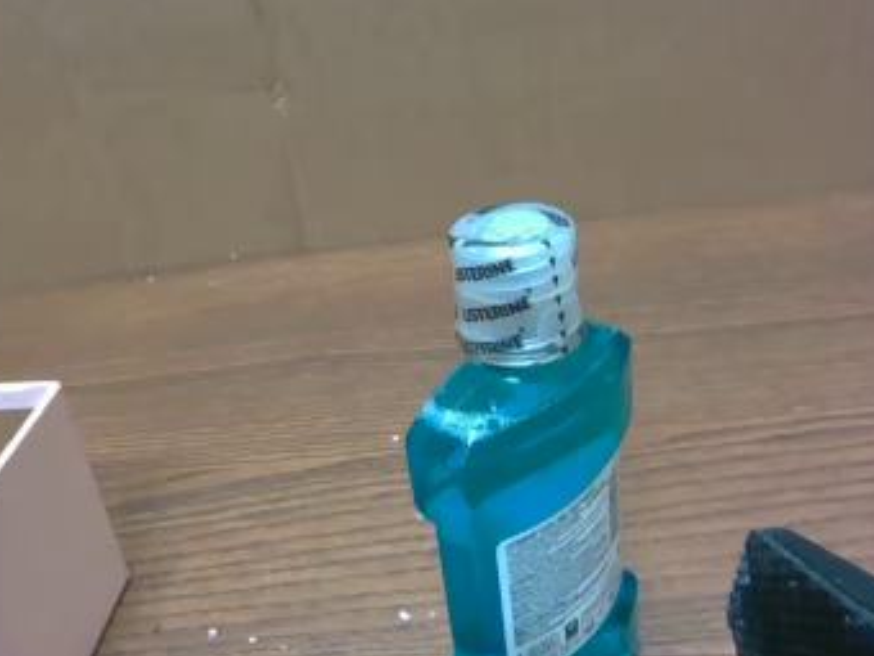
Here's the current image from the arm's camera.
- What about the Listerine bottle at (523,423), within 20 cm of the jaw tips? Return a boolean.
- True
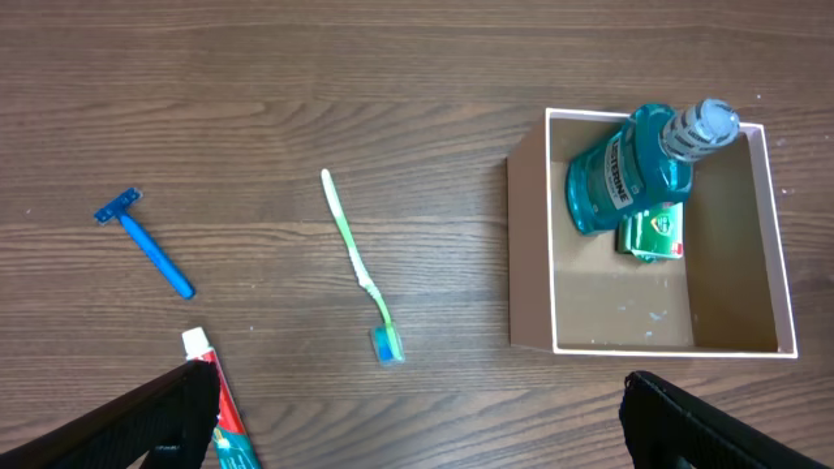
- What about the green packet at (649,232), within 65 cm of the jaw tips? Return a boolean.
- True
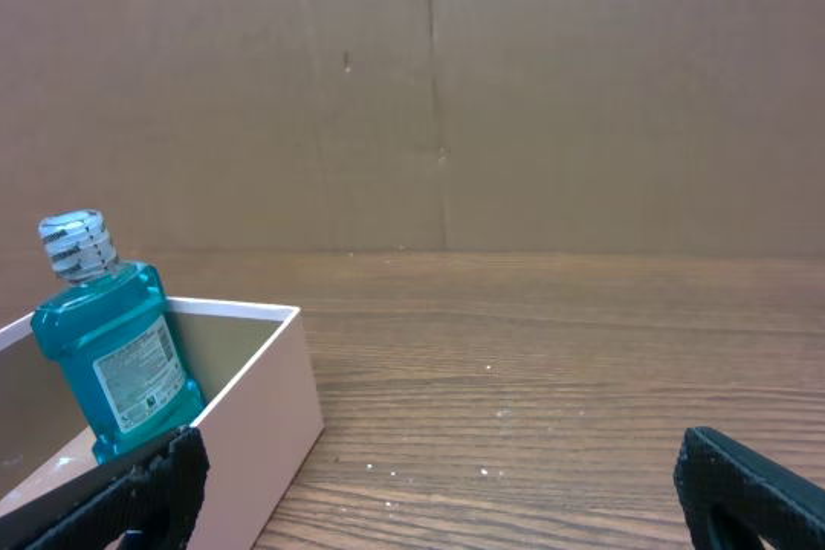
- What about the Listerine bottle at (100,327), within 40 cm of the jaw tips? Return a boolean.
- True
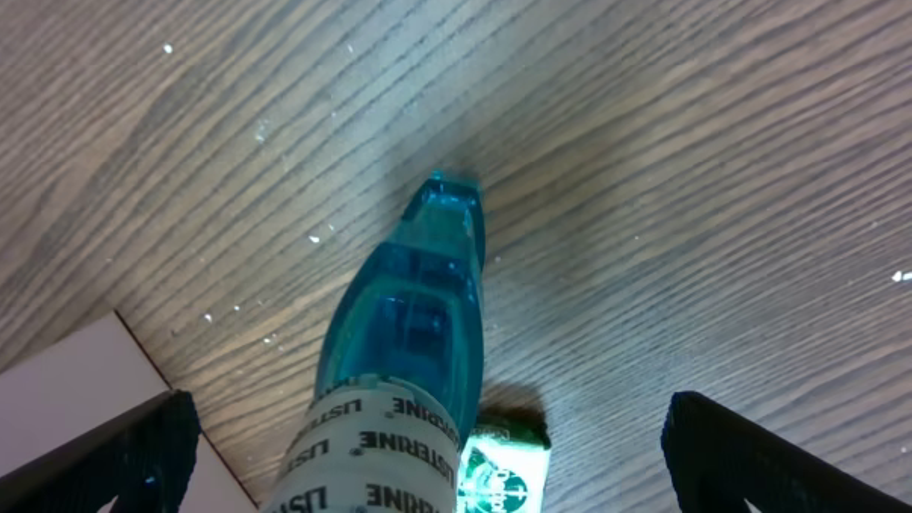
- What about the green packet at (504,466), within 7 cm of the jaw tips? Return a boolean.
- False
